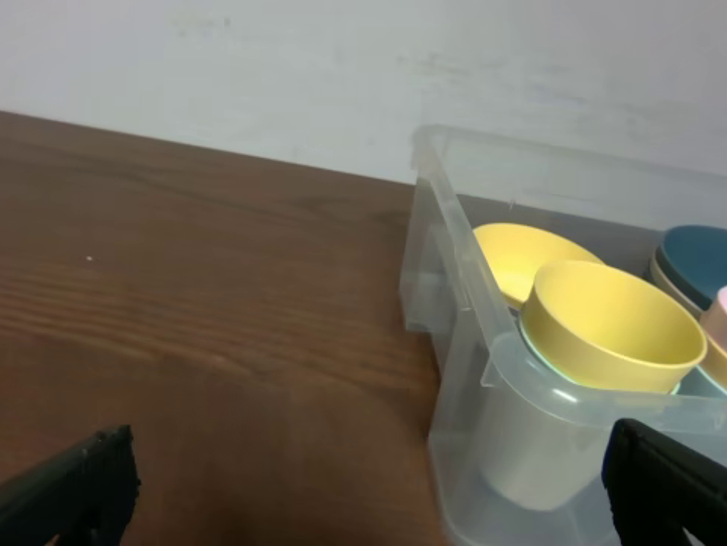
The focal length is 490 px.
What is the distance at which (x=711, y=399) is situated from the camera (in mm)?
173

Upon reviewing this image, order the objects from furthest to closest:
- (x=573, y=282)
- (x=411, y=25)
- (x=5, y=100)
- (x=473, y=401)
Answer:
(x=5, y=100) → (x=411, y=25) → (x=573, y=282) → (x=473, y=401)

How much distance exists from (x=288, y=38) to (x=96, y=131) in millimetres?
261

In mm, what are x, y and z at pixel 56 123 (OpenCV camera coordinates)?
(-366, -178, 579)

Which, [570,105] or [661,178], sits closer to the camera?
[661,178]

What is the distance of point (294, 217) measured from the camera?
499 millimetres

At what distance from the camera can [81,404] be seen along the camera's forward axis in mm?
278

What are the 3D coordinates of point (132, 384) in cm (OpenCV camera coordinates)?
(-14.0, 6.8, 29.7)

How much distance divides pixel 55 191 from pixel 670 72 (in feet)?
2.086

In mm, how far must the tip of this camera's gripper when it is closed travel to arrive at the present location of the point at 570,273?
180

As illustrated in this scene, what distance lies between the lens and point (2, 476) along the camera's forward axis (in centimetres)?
23.7

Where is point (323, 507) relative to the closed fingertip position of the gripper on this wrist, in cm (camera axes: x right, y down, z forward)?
(-2.0, 8.8, 16.0)

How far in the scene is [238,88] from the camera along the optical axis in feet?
1.815

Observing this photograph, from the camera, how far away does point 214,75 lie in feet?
1.791

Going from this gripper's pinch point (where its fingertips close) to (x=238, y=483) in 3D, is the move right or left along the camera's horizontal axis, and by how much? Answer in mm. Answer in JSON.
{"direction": "left", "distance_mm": 65}

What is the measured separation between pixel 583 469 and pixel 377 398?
154 mm

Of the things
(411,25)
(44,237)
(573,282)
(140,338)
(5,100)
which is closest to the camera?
(573,282)

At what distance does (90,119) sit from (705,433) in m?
0.650

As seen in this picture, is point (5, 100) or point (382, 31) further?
point (5, 100)

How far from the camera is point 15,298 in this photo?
0.337 meters

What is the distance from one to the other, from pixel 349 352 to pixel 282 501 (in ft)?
0.398

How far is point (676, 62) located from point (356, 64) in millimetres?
339

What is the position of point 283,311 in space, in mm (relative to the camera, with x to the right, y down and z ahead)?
(-61, 30, 377)

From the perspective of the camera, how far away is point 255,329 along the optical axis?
35.5 cm

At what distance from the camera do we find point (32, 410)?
0.882ft

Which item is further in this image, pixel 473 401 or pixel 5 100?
pixel 5 100

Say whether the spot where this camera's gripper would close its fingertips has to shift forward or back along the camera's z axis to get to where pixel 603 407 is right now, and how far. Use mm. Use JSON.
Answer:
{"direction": "forward", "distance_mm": 70}
